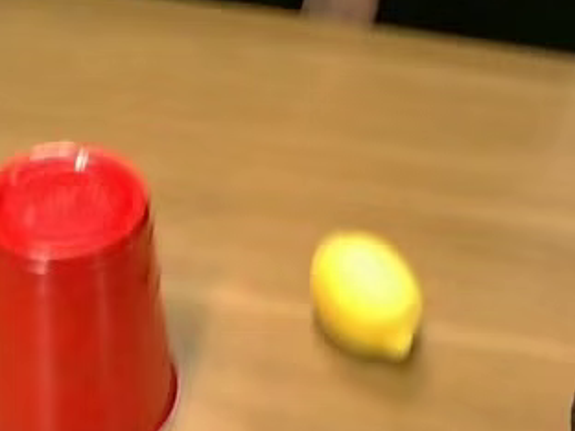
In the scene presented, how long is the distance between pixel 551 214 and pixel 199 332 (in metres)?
0.25

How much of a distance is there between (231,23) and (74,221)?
0.41 meters

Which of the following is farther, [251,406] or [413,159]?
[413,159]

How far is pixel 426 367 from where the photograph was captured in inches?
14.55

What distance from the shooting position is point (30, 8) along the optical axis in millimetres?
598

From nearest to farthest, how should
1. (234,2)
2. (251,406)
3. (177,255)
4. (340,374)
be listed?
(251,406) → (340,374) → (177,255) → (234,2)

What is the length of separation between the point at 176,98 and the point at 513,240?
0.821 ft

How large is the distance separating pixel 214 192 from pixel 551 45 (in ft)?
1.41

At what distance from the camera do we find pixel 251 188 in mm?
456

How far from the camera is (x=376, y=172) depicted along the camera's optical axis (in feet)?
1.60

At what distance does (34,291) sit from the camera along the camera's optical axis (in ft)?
0.80

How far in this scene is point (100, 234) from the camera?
0.25m

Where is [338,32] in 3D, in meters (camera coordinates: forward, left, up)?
(0.642, -0.045, 0.165)

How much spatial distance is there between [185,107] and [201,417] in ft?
0.83

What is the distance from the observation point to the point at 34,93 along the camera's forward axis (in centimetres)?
50.3

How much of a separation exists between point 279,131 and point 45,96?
170mm

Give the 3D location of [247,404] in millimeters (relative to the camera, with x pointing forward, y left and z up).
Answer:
(337, 19, -86)

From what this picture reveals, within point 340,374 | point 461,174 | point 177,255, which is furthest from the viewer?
point 461,174

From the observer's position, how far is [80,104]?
1.636 ft

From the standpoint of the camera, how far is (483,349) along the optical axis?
385 mm

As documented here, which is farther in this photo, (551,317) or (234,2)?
(234,2)

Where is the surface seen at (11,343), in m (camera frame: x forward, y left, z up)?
(0.257, 0.100, -0.046)

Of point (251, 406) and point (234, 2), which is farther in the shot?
point (234, 2)
